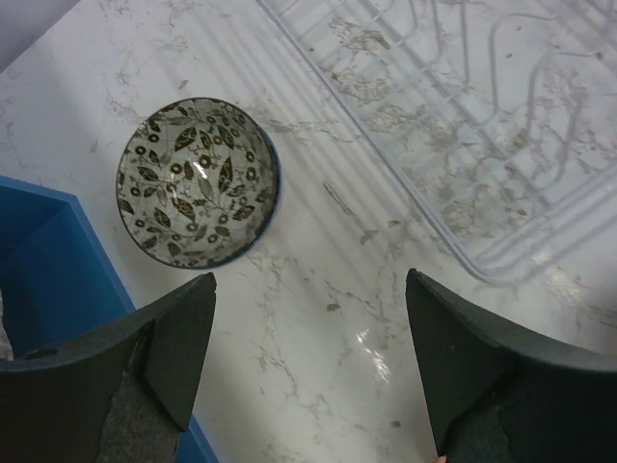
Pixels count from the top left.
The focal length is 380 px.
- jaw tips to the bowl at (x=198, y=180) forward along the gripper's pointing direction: 145 millimetres
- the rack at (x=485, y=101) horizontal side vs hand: right
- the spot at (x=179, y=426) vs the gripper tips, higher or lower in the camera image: lower
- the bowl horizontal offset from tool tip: left: 91 millimetres
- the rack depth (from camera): 286 millimetres
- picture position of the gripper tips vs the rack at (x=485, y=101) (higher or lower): lower
